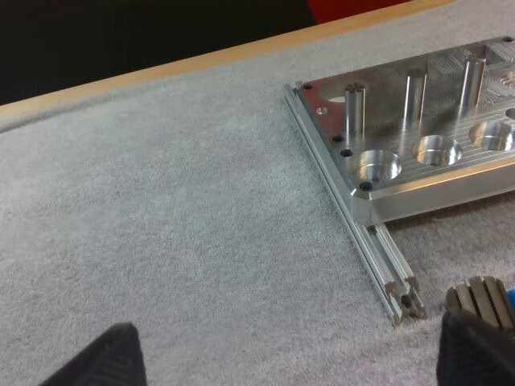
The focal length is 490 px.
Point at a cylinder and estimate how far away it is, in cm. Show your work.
Location: (475, 64)
Opposite edges: (467, 105), (476, 57)
Size in pixels = √((476 - 467)² + (105 - 57)²) = 49 px
Actual size ≈ 4.2 cm
Distance = focal length · actual size / size in pixels = 490 · 4.2 / 49 = 42.0 cm
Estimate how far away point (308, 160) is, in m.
0.49
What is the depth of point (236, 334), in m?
0.36
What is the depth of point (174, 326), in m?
0.37
